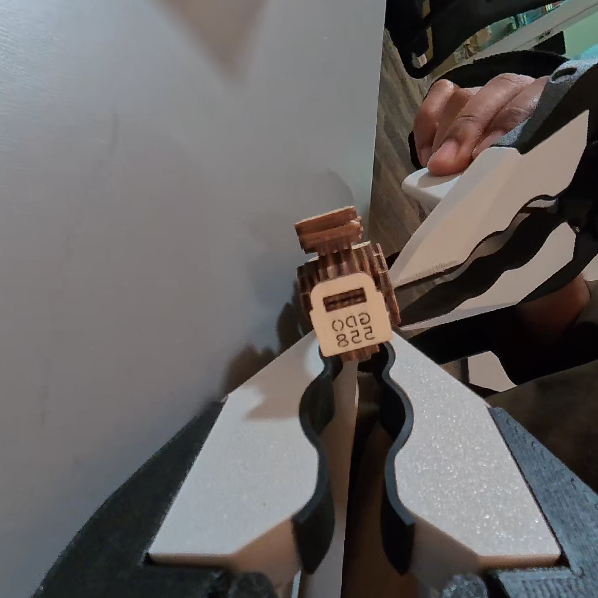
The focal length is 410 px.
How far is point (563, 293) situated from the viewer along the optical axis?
0.34m

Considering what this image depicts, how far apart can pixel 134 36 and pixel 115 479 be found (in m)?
0.13

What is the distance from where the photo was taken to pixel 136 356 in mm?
111

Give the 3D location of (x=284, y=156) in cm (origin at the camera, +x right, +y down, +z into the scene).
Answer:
(-0.3, -6.0, 19.6)

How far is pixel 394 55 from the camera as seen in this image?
3.25 meters

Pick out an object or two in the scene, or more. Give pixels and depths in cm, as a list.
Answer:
- white table [85,191]: 11.7 cm
- layered wooden model [347,293]: 9.8 cm

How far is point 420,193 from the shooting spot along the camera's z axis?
17.4 centimetres

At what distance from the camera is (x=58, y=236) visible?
0.353 ft

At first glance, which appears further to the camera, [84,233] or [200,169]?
[200,169]

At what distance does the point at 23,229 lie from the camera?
0.10 m

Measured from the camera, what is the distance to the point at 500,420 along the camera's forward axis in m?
0.08

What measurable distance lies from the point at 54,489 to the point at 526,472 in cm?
9.3

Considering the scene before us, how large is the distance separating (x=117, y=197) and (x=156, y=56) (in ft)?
0.19

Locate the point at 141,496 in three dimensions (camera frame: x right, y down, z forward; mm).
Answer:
(-27, 35, 74)

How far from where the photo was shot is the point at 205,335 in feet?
0.43
